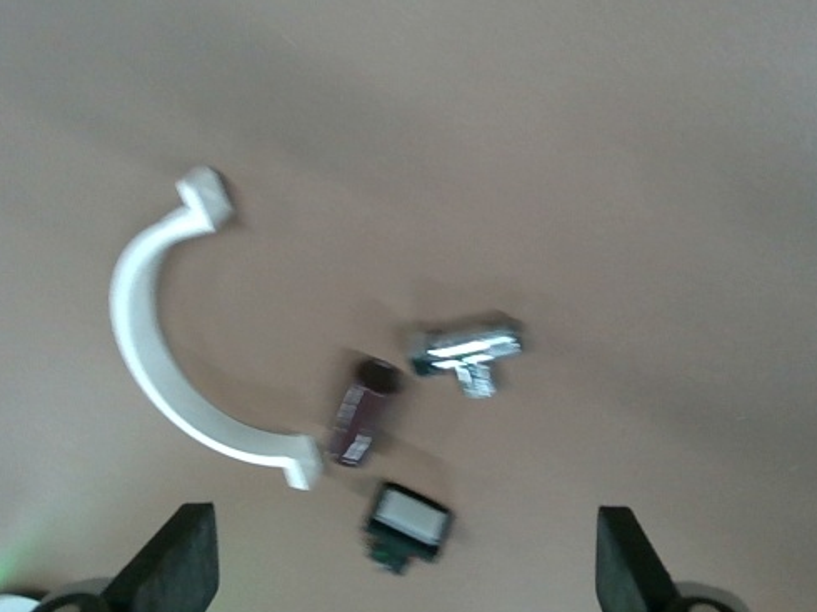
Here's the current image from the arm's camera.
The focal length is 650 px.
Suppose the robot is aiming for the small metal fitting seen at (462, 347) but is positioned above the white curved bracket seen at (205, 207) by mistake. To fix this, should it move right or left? right
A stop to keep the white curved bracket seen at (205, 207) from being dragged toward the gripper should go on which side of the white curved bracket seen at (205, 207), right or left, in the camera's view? right
